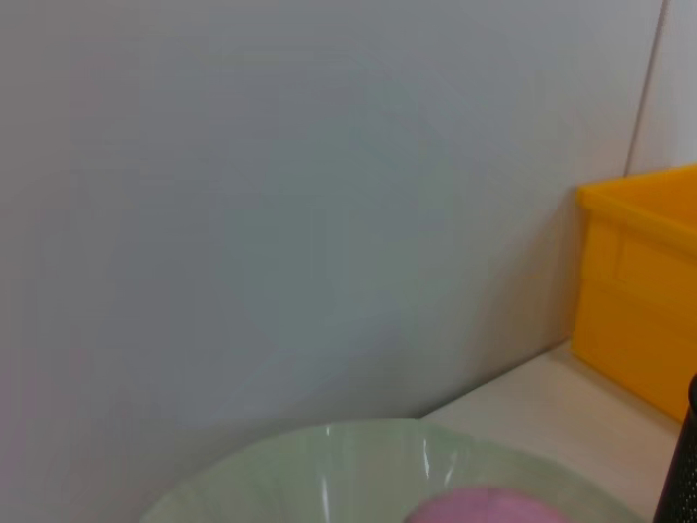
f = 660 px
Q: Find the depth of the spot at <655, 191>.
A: The spot at <655, 191> sits about 43.3 cm away.
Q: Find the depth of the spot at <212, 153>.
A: The spot at <212, 153> sits about 25.0 cm away.
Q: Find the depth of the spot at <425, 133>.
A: The spot at <425, 133> sits about 30.7 cm away.
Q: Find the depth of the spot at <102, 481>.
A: The spot at <102, 481> sits about 27.2 cm away.
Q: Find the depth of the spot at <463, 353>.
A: The spot at <463, 353> sits about 39.5 cm away.
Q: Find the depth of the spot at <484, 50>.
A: The spot at <484, 50> sits about 30.9 cm away.
